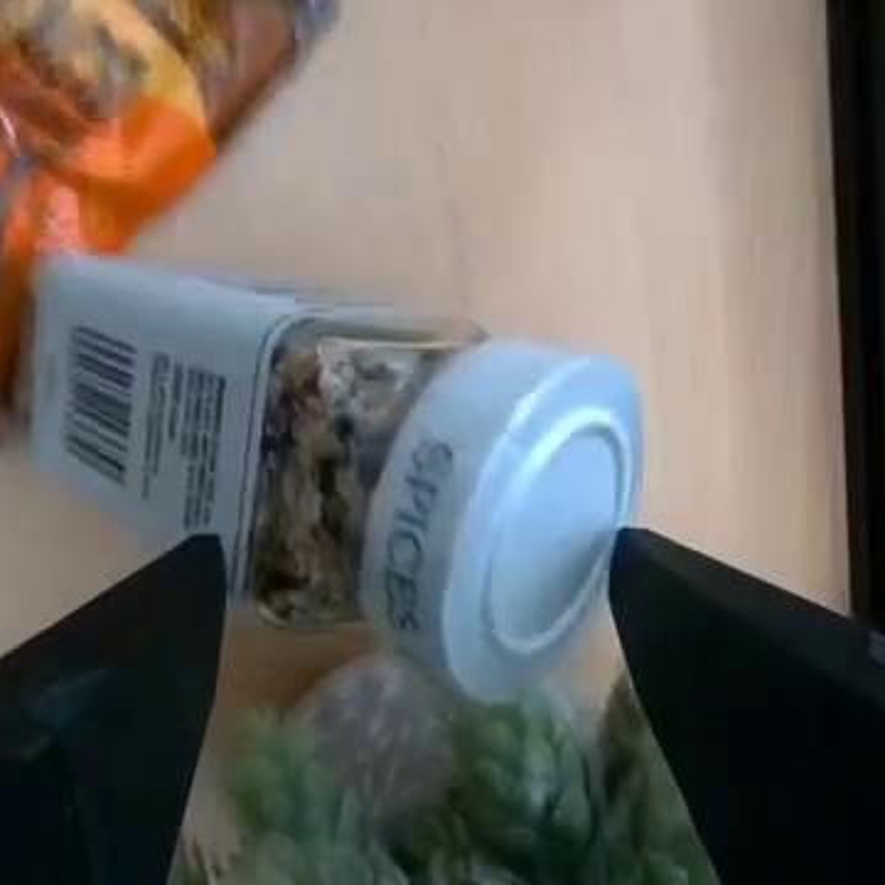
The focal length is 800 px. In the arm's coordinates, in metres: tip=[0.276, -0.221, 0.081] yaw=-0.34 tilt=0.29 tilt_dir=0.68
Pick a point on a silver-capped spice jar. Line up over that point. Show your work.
Silver-capped spice jar: at (335, 480)
Going straight down, the gripper lands at: (409, 577)
Error right in the image ≈ -0.012 m
Error up in the image ≈ 0.015 m
Image right, in the arm's axes = (cos(yaw), sin(yaw)) = (cos(-0.34), sin(-0.34)) = (0.943, -0.333)
Image up, in the arm's axes = (-sin(yaw), cos(yaw)) = (0.333, 0.943)
Move = error right · image right + error up · image up = -0.012 · (0.943, -0.333) + 0.015 · (0.333, 0.943) = (-0.006, 0.018) m
New position = tip + move = (0.276, -0.221) + (-0.006, 0.018) = (0.270, -0.203) m
Distance to move = √((-0.006)² + 0.018²) = 0.019 m
Lined up before the move (within 0.02 m)? 0.019 < 0.02, so yes
